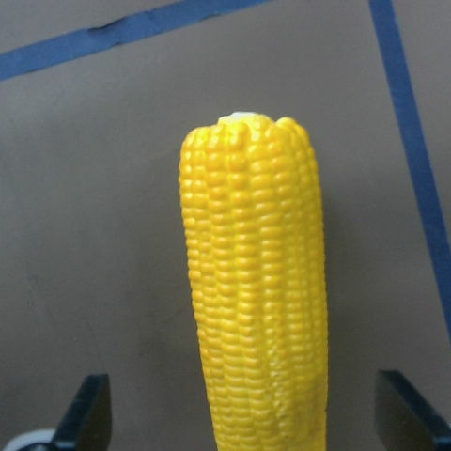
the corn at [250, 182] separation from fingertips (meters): 0.075
